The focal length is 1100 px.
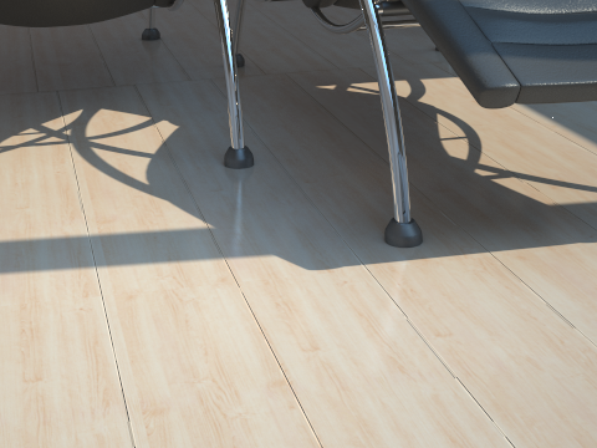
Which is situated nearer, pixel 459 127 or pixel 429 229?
pixel 429 229

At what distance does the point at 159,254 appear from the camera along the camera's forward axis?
217cm

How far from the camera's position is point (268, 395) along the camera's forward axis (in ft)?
5.38

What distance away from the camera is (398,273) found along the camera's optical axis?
81.8 inches

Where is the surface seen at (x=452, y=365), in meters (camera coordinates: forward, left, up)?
(1.73, -0.24, -0.22)

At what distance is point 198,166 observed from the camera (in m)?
2.72

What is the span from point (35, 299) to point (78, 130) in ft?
3.81

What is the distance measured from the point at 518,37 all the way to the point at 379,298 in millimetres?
559

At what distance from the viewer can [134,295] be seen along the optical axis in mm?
1982

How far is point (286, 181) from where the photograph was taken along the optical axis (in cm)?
260

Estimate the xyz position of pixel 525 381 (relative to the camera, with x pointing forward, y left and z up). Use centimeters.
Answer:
(169, -34, -24)

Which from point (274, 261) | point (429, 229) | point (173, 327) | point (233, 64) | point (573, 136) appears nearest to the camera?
point (173, 327)

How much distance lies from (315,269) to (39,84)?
1825 millimetres

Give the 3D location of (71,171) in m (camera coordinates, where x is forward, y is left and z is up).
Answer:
(2.69, 0.56, 0.13)

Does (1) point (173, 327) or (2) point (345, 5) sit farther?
(2) point (345, 5)

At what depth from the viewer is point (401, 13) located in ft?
7.58

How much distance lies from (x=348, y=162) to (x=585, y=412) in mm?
1236

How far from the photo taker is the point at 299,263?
6.97 ft

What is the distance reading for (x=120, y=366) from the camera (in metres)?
1.72

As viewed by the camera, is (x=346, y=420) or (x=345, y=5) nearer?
(x=346, y=420)

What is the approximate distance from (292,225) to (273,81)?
1332 millimetres

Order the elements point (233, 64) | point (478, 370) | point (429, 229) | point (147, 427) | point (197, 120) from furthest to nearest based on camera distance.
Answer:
point (197, 120) > point (233, 64) > point (429, 229) > point (478, 370) > point (147, 427)

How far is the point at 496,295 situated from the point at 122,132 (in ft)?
4.52
